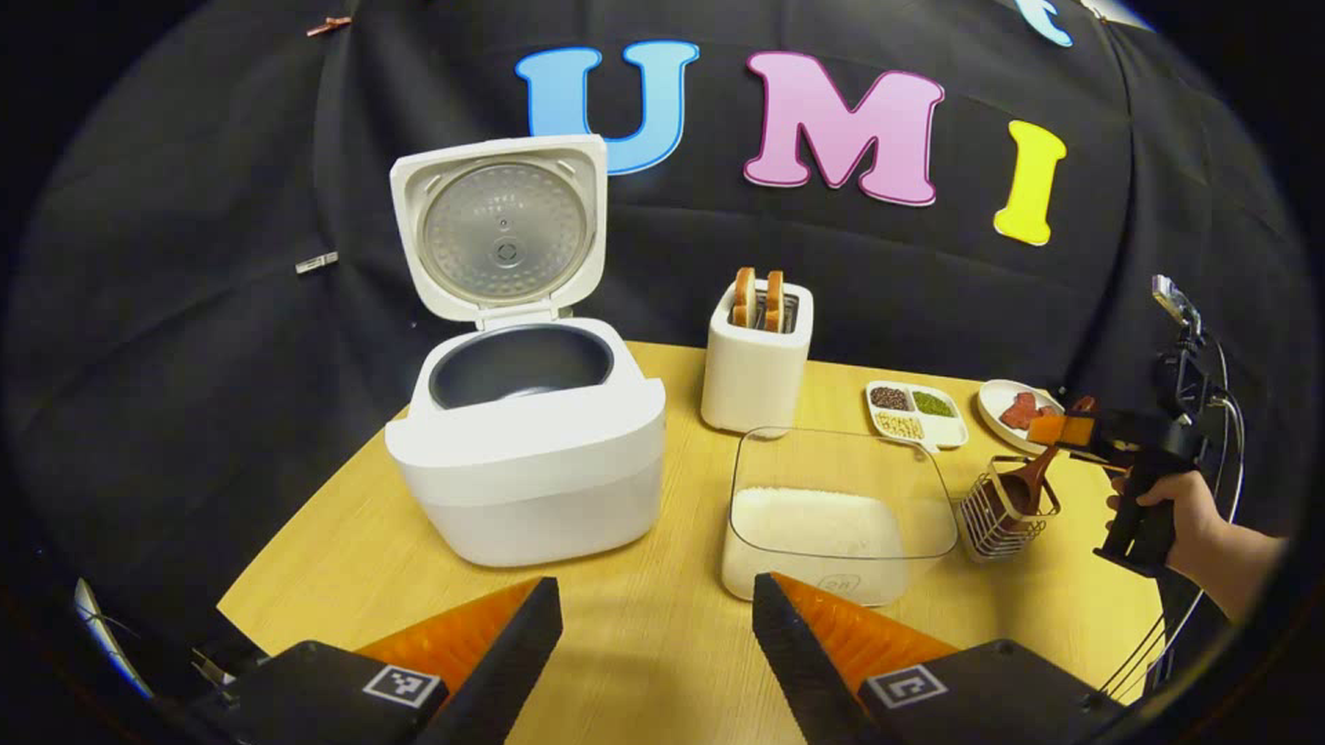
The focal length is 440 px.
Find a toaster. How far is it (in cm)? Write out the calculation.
Position in the image: (757, 355)
Opposite edges: (705, 351), (806, 362)
Size in pixels = √((806 - 705)² + (362 - 351)²) = 102 px
Physical size ≈ 12.2 cm
Distance = focal length · physical size / size in pixels = 440 · 12.2 / 102 = 52.6 cm
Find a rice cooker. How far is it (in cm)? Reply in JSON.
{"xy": [527, 431], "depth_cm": 30.0}
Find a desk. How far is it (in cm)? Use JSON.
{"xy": [649, 693], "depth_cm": 27.4}
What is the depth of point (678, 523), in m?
0.45
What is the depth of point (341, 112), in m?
0.57
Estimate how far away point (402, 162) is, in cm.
35.1
